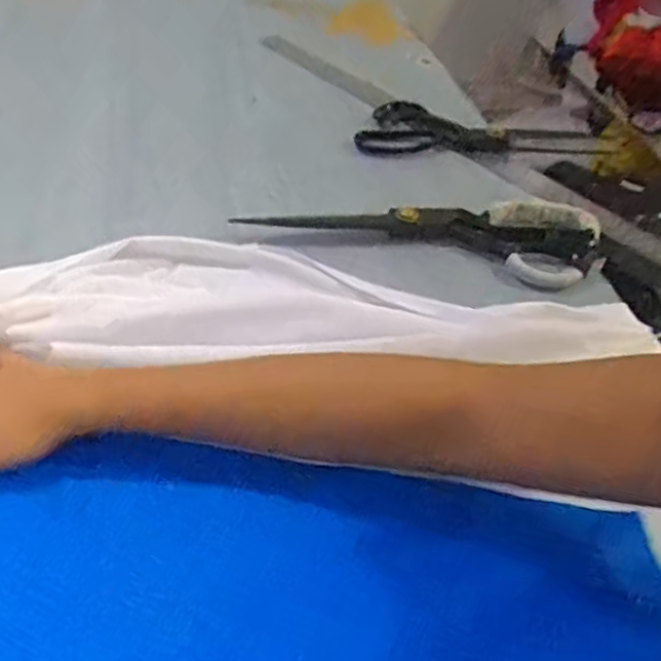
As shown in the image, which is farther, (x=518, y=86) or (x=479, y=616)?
(x=518, y=86)

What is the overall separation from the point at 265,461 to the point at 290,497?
0.027m

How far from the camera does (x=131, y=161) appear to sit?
68.8cm

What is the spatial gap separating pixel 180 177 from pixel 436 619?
487 millimetres

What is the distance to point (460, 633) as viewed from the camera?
356 millimetres

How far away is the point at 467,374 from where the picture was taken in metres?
0.354

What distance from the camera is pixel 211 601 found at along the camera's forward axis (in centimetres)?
37.4

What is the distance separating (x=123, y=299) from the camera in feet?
1.694

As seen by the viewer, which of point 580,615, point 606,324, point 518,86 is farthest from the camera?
point 518,86

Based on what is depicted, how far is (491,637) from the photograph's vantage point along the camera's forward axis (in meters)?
0.353

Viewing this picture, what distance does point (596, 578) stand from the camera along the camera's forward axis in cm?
35.2

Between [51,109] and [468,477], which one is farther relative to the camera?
[51,109]

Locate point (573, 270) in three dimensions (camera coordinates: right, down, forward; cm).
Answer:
(17.9, -4.4, 49.8)

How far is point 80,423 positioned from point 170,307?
0.446 ft

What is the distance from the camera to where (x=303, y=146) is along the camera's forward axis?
0.667 metres

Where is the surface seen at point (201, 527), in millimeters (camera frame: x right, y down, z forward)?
(-75, 114, 394)

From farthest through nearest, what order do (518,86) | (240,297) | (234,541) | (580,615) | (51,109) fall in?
1. (518,86)
2. (51,109)
3. (240,297)
4. (234,541)
5. (580,615)

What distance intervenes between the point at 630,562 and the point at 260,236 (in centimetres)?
36.5

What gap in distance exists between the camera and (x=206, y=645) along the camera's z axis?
0.365m

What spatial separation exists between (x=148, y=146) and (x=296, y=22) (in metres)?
0.291

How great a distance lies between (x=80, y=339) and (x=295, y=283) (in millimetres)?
160

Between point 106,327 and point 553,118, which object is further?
point 553,118

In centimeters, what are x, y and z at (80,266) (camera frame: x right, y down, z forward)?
(-19.7, -5.1, 53.5)
